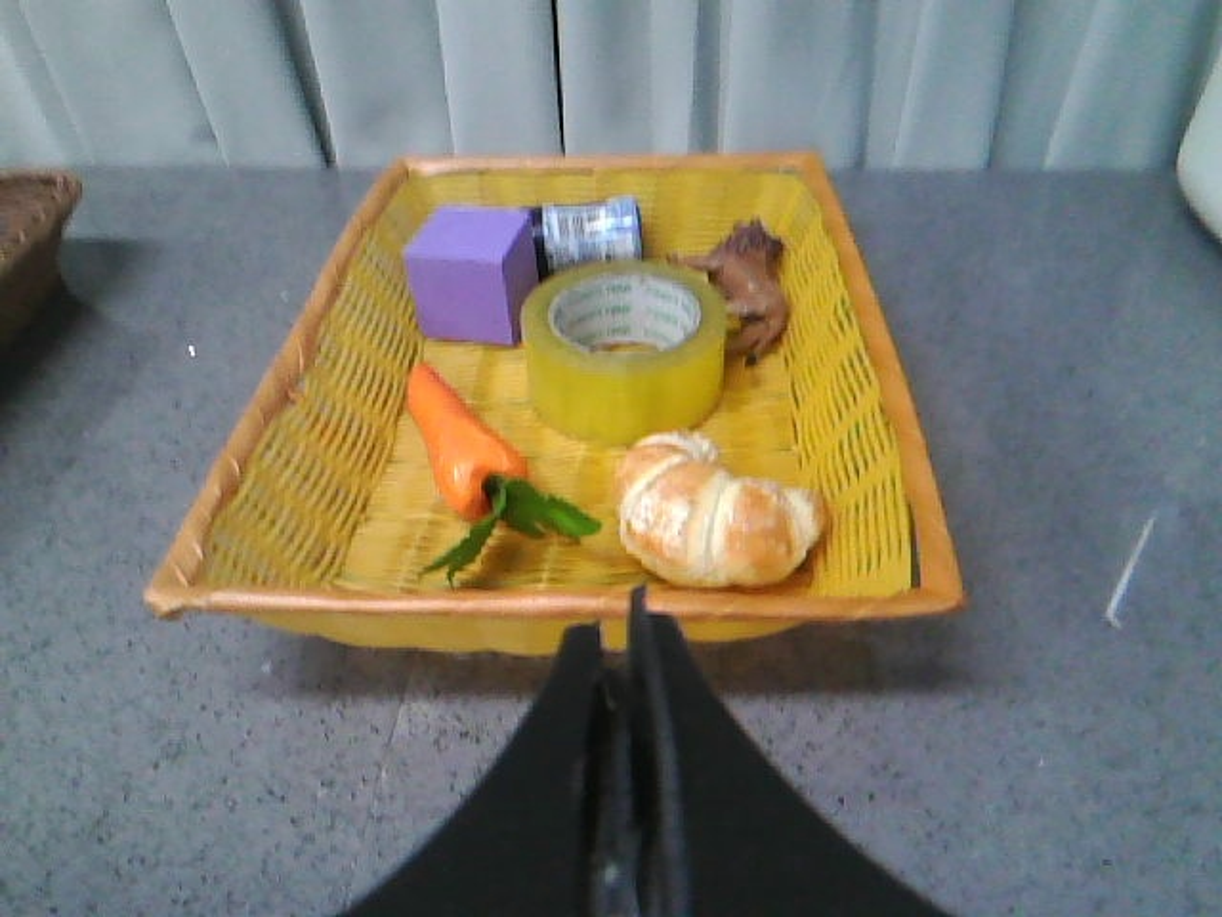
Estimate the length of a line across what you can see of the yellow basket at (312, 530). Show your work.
Real size: about 29.9 cm
Opposite edges: (246, 409), (912, 399)
Size in the image = sqrt((912 - 246)^2 + (409 - 399)^2) = 666 px
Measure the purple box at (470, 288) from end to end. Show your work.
Real size: about 8.0 cm
Opposite edges: (470, 207), (470, 341)
Size in the image = 341 - 207 = 134 px
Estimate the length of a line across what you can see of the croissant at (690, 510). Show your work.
Real size: about 8.7 cm
Opposite edges: (617, 473), (797, 566)
Size in the image = sqrt((797 - 617)^2 + (566 - 473)^2) = 203 px
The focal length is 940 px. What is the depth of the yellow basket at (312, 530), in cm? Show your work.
Depth = focal length * real size / size in the image = 940 * 29.9 / 666 = 42.2 cm
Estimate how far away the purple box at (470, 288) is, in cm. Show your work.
Depth = focal length * real size / size in the image = 940 * 8.0 / 134 = 56.1 cm
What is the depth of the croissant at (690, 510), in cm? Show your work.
Depth = focal length * real size / size in the image = 940 * 8.7 / 203 = 40.3 cm
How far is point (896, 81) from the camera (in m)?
0.710
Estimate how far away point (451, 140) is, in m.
0.770
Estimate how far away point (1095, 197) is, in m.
0.701
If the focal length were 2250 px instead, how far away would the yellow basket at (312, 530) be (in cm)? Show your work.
Depth = focal length * real size / size in the image = 2250 * 29.9 / 666 = 101.0 cm
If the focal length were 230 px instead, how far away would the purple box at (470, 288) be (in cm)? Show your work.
Depth = focal length * real size / size in the image = 230 * 8.0 / 134 = 13.7 cm
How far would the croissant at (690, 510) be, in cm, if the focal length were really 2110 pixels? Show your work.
Depth = focal length * real size / size in the image = 2110 * 8.7 / 203 = 90.4 cm
